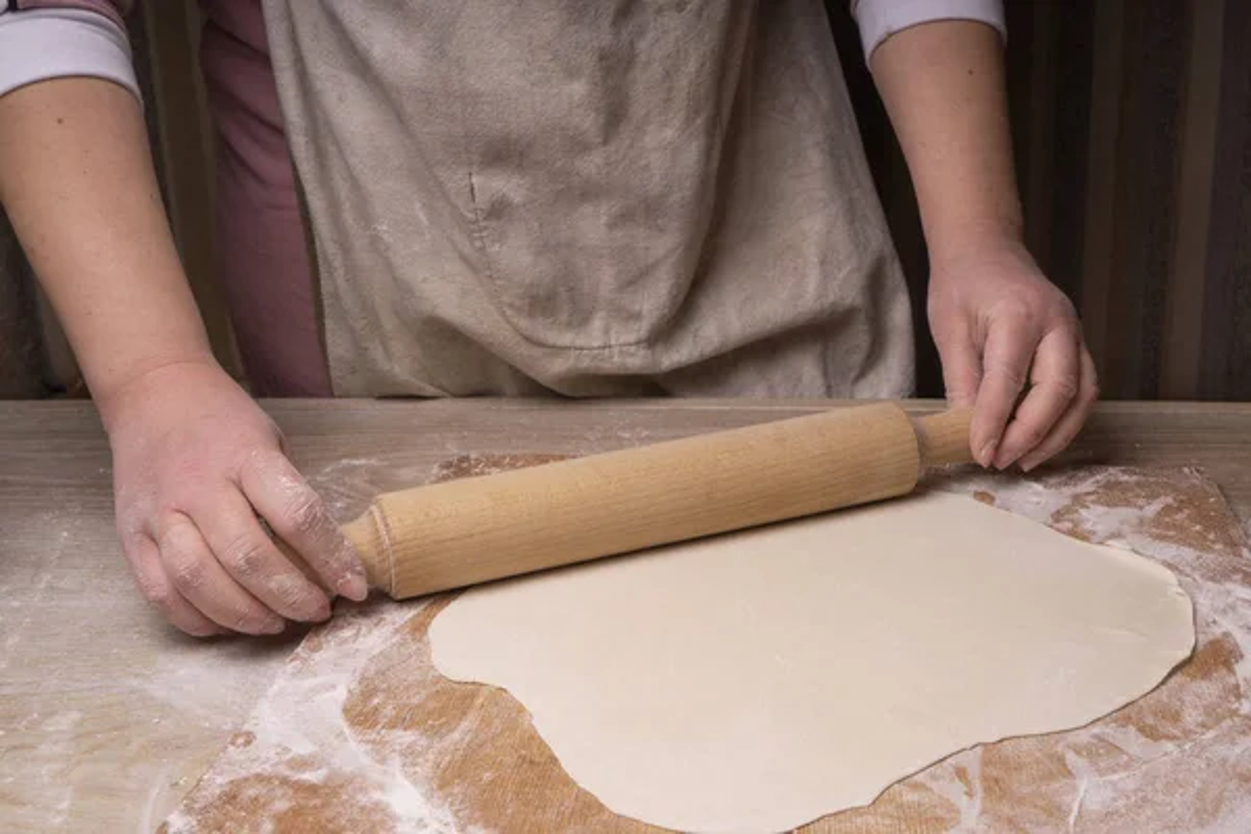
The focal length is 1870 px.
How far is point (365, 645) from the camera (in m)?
1.025
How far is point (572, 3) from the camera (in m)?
1.208
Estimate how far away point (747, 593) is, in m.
1.051
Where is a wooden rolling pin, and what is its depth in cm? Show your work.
Position in the image: (645, 497)
Edges: (357, 547), (964, 434)
Apparent size = sqrt((964 - 357)^2 + (547 - 434)^2) = 617 px
Real size: about 36.0 cm
Distance = focal length * real size / apparent size = 1870 * 36.0 / 617 = 109.1 cm
